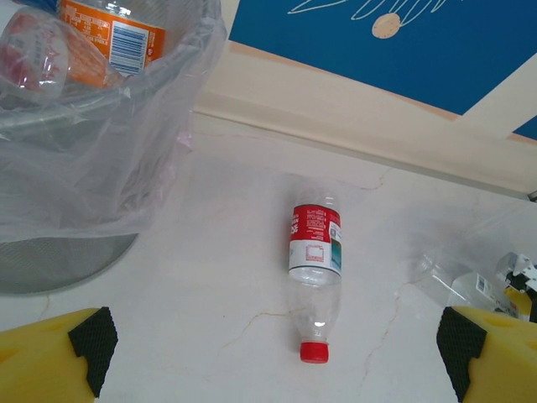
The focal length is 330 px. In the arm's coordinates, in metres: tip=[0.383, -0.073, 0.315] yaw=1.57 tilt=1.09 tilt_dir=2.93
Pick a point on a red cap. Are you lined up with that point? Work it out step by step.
Red cap: pixel (314, 353)
Spot straight below the gripper: (162, 394)
Error right in the image ≈ 0.149 m
Error up in the image ≈ 0.041 m
Image right, in the arm's axes = (cos(yaw), sin(yaw)) = (cos(1.57), sin(1.57)) = (0.001, 1.000)
Image up, in the arm's axes = (-sin(yaw), cos(yaw)) = (-1.000, 0.001)
Move = error right × image right + error up × image up = 0.149 × (0.001, 1.000) + 0.041 × (-1.000, 0.001) = (-0.041, 0.149) m
Target = tip + move = (0.383, -0.073) + (-0.041, 0.149) = (0.342, 0.076) m
Distance to move = √((-0.041)² + 0.149²) = 0.155 m
Lined up (within 0.02 m)? 0.155 ≥ 0.02, so no
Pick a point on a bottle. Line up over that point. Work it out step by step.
Bottle: pixel (314, 290)
Spot straight below the gripper: (162, 394)
Error right in the image ≈ 0.176 m
Error up in the image ≈ 0.127 m
Image right, in the arm's axes = (cos(yaw), sin(yaw)) = (cos(1.57), sin(1.57)) = (0.001, 1.000)
Image up, in the arm's axes = (-sin(yaw), cos(yaw)) = (-1.000, 0.001)
Move = error right × image right + error up × image up = 0.176 × (0.001, 1.000) + 0.127 × (-1.000, 0.001) = (-0.127, 0.176) m
Target = tip + move = (0.383, -0.073) + (-0.127, 0.176) = (0.256, 0.103) m
Distance to move = √((-0.127)² + 0.176²) = 0.217 m
Lined up before moving (within 0.02 m)? 0.217 ≥ 0.02, so no
